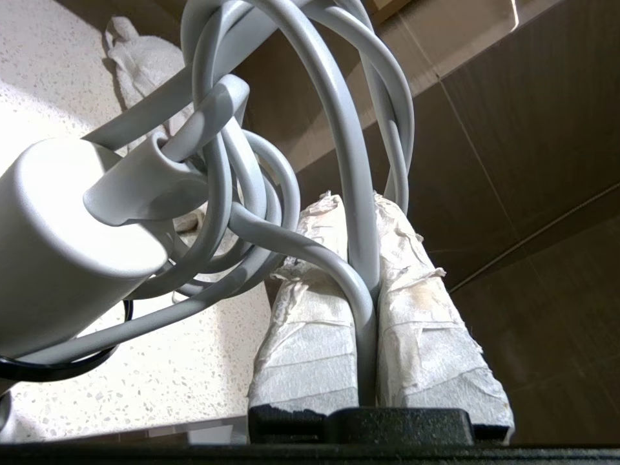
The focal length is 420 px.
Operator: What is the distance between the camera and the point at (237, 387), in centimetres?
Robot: about 41.8 cm
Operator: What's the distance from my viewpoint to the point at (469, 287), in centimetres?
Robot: about 124.8 cm
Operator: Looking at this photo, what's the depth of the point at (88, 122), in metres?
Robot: about 0.460 m
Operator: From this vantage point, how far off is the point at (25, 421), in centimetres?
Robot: about 26.3 cm
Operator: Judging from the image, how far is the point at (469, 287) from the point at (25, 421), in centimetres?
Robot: about 118.7 cm
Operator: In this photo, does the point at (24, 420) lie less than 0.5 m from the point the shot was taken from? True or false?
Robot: true
